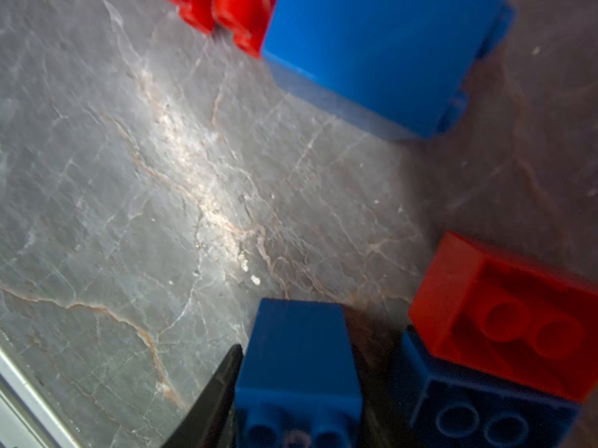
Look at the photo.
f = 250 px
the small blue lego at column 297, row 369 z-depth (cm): 7
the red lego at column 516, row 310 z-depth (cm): 7
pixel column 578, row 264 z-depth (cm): 9
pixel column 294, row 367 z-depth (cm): 7
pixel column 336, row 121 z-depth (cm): 8
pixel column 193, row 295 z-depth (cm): 10
